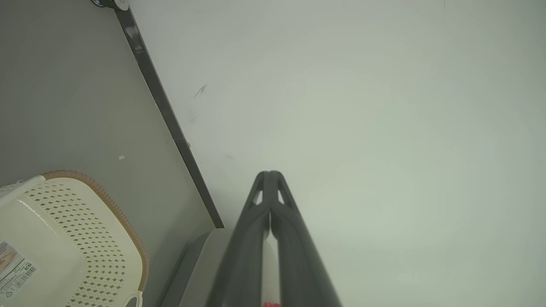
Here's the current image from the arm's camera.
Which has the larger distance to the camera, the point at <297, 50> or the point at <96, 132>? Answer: point at <297, 50>
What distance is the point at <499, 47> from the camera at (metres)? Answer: 0.498
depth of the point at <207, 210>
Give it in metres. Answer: 0.942
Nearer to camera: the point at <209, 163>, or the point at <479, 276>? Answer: point at <209, 163>
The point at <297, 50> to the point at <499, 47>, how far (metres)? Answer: 0.522
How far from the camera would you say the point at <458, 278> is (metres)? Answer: 1.007
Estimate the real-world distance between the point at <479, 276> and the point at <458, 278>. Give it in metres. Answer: 0.098
